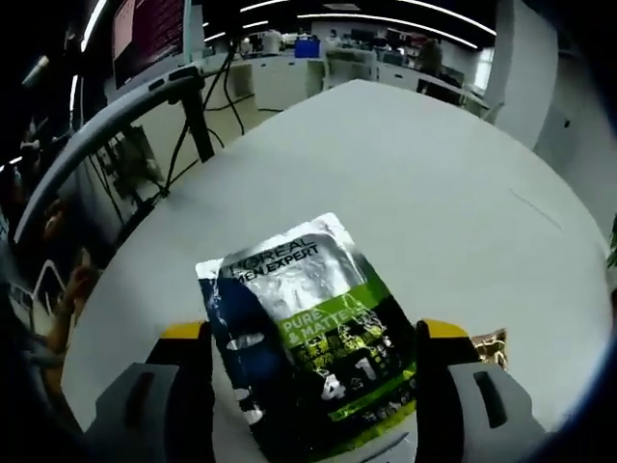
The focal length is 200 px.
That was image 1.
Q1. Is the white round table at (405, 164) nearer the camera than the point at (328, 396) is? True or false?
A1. false

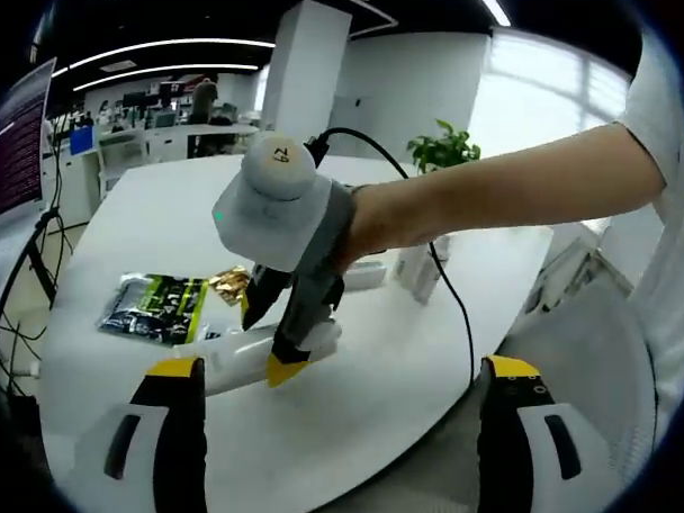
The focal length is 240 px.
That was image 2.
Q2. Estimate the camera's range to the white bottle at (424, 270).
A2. about 13.5 inches

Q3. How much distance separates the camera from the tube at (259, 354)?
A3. about 9.1 inches

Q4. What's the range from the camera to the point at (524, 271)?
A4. about 22.0 inches

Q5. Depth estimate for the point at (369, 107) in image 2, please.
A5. about 117.8 inches

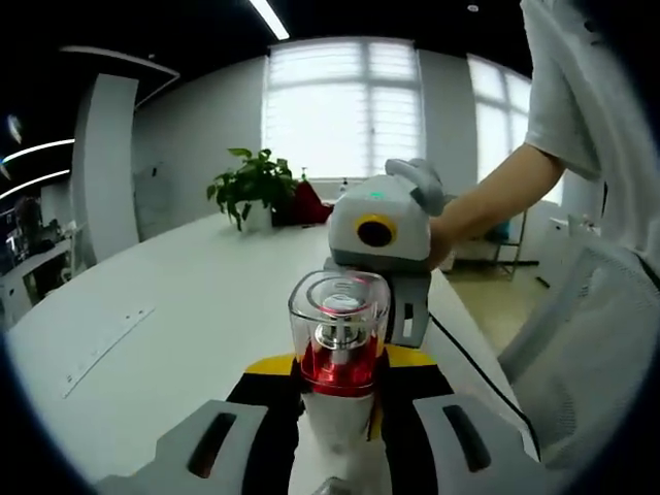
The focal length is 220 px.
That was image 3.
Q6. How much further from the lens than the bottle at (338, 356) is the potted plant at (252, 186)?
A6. about 25.6 inches

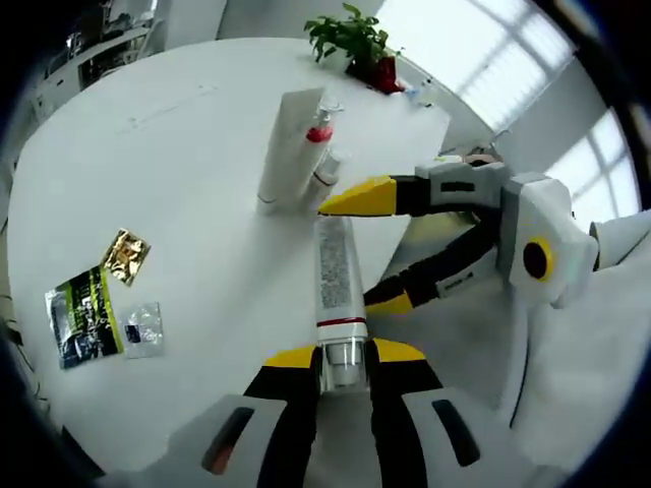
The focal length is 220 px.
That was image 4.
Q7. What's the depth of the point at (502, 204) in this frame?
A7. about 4.4 inches

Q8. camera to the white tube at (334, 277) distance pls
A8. about 5.2 inches

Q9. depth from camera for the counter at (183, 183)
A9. about 10.6 inches

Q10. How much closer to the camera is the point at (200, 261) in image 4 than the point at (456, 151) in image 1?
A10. 1.5 inches

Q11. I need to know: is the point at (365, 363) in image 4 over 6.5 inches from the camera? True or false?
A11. false

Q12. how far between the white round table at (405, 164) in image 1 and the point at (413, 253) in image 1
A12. about 5.4 inches

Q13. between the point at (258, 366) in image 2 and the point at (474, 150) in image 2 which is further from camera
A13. the point at (474, 150) in image 2

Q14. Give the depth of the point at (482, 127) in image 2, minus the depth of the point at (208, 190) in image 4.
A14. 67.5 inches

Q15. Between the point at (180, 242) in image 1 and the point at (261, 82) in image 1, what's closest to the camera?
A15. the point at (180, 242) in image 1

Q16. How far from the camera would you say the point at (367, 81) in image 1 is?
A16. about 25.7 inches

